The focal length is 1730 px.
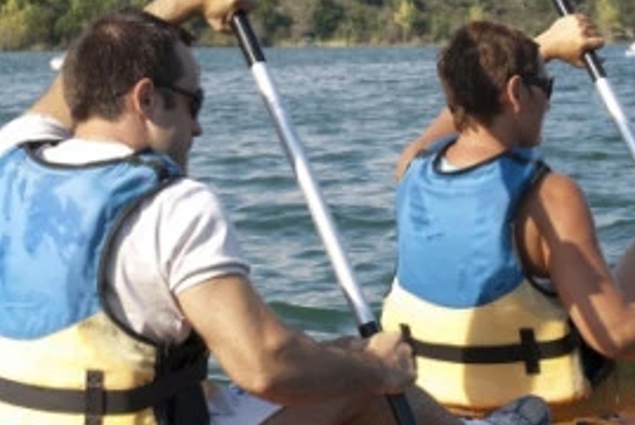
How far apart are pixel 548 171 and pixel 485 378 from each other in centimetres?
70

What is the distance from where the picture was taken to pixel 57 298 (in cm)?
401

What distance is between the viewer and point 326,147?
18.2 meters

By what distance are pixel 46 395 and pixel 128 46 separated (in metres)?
0.85

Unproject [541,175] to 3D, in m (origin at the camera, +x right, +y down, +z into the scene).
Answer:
(0.66, -0.11, 5.12)

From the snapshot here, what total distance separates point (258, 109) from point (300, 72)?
19768mm

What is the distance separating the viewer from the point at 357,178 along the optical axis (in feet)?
48.6

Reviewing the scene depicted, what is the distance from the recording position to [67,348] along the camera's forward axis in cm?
402

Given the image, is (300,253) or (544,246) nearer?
(544,246)

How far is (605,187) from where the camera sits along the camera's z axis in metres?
14.0

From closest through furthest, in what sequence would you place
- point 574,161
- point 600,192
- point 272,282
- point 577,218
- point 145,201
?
point 145,201 → point 577,218 → point 272,282 → point 600,192 → point 574,161

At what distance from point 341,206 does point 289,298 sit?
12.5ft

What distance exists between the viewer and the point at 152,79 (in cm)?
409

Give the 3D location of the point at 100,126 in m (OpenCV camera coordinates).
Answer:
(-0.52, -0.21, 4.13)

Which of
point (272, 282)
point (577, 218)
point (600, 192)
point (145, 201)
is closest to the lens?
point (145, 201)

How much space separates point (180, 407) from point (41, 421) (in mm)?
337

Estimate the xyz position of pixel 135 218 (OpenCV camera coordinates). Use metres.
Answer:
(-0.41, 0.01, 3.94)

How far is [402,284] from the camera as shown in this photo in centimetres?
548

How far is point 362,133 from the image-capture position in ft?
66.5

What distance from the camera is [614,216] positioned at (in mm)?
12162

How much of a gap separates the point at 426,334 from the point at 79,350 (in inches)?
64.7

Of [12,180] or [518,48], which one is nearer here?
[12,180]

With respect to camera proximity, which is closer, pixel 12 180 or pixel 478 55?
pixel 12 180
